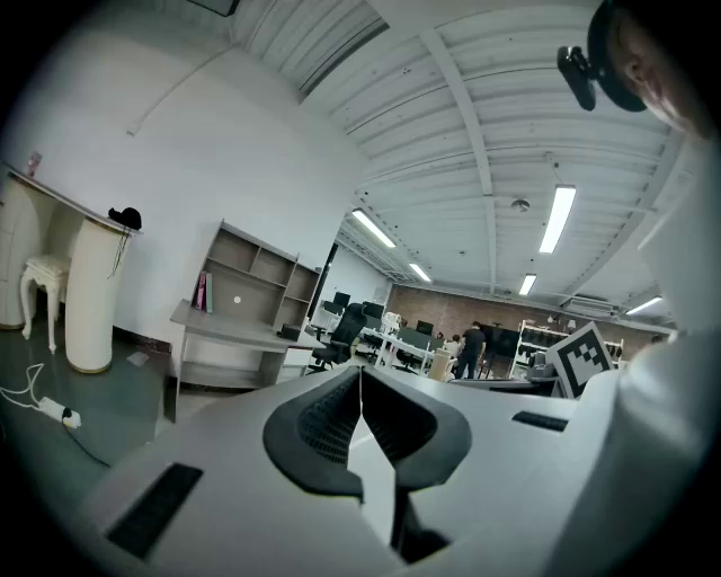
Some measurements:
Q: how far away is the spot at <457, 290> from the camera in this shot
A: 4.96 meters
Q: So is the spot at <323, 364> further from the camera than 3 meters, would you say? Return a boolean.
A: False
Q: If I'm looking through this camera, how far away is the spot at <293, 192>?
A: 1.31 meters
Q: Can you measure the spot at <242, 172> to the spot at <323, 364>?
A: 2.26 meters
Q: the camera and the spot at <270, 336> less than 1.5 meters apart? Return a boolean.
A: True
Q: Next, the distance between the spot at <391, 148> and the spot at <362, 178>.
A: 0.74 meters
